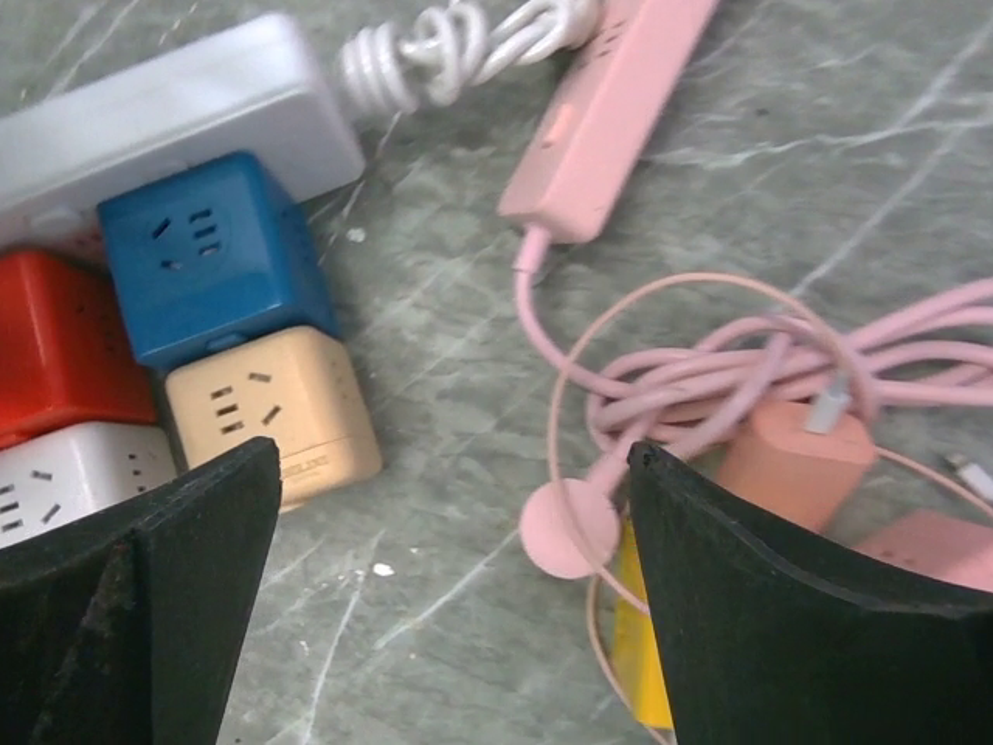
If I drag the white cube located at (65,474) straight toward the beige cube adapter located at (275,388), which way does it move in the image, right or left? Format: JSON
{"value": "right"}
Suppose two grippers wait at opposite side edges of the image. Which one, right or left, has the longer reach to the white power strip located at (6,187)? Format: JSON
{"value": "right"}
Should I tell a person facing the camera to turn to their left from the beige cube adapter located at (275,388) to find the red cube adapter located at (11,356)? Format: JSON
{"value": "no"}
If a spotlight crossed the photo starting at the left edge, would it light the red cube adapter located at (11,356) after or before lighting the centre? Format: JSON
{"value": "before"}
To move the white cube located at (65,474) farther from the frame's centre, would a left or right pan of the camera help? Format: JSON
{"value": "right"}
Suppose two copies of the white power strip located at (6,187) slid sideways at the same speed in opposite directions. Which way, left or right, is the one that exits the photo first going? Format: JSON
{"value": "left"}
